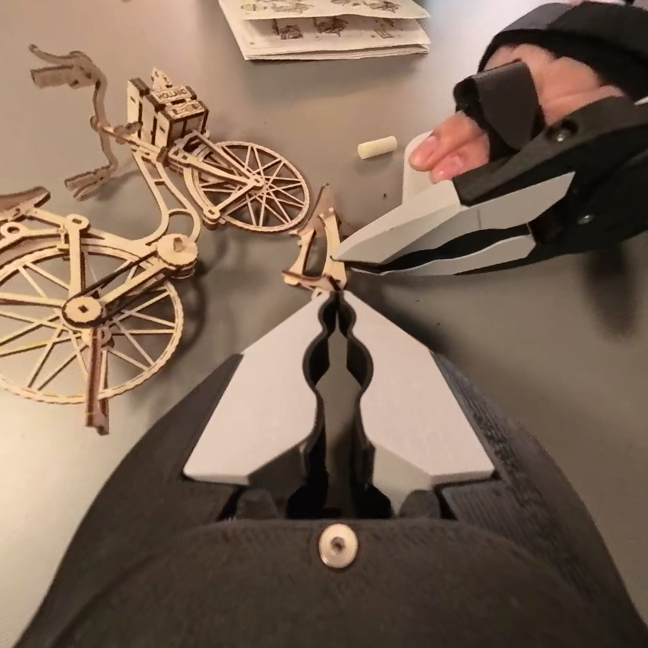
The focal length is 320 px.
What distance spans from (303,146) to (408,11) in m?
0.168

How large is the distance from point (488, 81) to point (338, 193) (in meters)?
0.101

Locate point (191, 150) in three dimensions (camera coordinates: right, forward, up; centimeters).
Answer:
(-7.4, 18.9, 9.9)

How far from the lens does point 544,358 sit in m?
0.175

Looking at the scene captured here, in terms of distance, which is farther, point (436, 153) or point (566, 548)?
point (436, 153)

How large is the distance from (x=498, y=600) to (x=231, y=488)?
0.047 meters

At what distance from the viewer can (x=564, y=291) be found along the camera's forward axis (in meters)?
0.194

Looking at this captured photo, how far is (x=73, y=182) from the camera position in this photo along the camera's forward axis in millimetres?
180

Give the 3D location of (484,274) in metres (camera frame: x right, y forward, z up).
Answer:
(0.100, 0.194, 0.031)

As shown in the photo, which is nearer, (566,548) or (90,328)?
(566,548)

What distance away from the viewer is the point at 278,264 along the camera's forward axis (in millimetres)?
185

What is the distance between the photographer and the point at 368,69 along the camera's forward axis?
0.266 metres

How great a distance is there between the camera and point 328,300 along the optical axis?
0.126 meters

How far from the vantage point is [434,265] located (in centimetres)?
16.4

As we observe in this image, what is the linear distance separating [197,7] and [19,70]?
5.69 inches

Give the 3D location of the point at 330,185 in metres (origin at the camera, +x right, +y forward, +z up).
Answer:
(0.005, 0.212, 0.090)

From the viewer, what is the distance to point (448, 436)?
0.070 m

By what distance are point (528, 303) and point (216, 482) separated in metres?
0.196

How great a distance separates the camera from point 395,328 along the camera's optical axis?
107 millimetres
